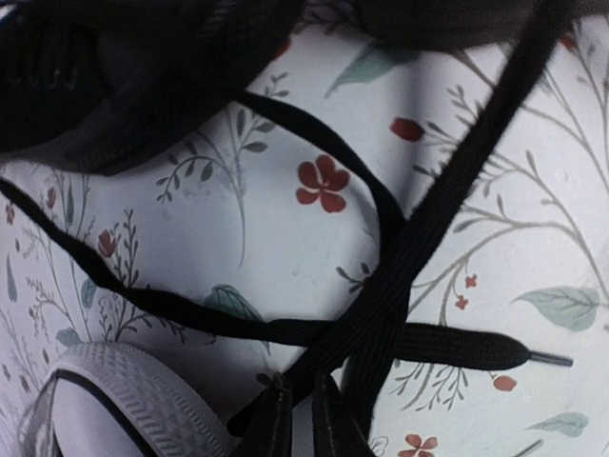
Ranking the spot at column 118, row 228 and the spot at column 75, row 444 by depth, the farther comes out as the spot at column 118, row 228.
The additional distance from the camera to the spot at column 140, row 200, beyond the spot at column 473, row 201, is 3.1 cm.
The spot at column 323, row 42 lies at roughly 9.1 cm from the camera.
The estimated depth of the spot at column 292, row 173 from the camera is 9.5 cm.
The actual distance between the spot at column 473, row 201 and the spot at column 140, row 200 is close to 11.3 cm.
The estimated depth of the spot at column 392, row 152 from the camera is 8.7 cm.
